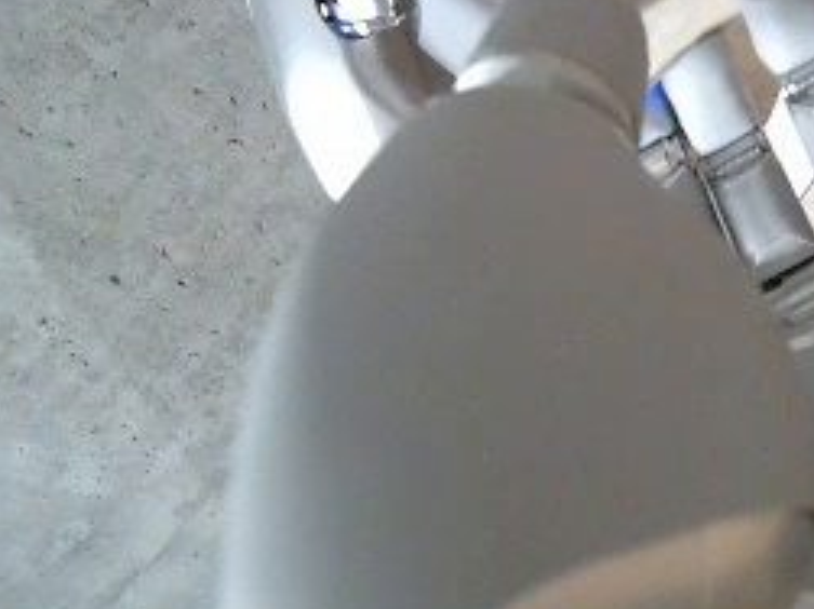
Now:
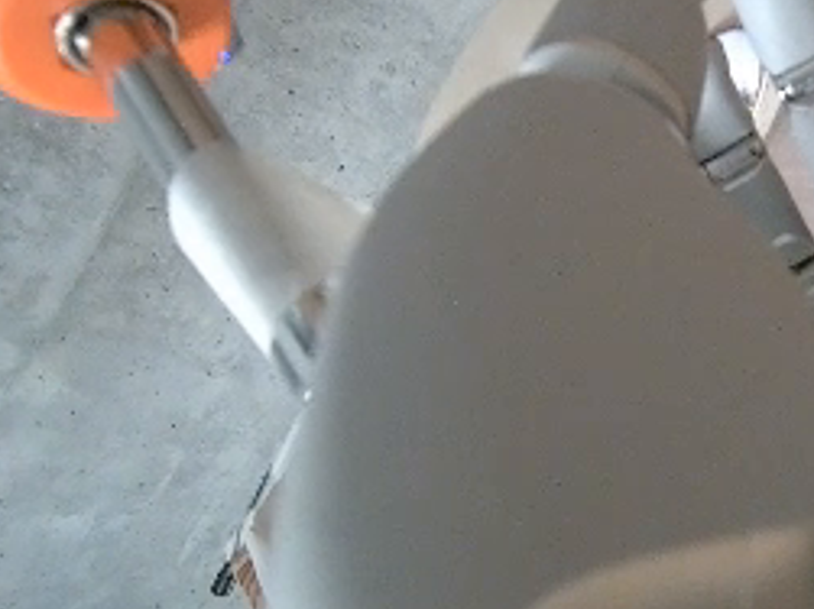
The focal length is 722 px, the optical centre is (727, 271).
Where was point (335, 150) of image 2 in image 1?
hidden
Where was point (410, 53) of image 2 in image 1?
hidden
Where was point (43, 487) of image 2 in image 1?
out of view
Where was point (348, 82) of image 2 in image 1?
hidden
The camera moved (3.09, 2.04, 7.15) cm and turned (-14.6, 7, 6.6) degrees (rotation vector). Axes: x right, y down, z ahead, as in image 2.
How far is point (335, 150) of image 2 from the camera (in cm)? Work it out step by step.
In image 1: hidden, so can't triangulate
Estimated depth ≈ 92.0 cm
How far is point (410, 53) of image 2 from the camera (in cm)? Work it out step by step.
In image 1: hidden, so can't triangulate
Estimated depth ≈ 92.7 cm
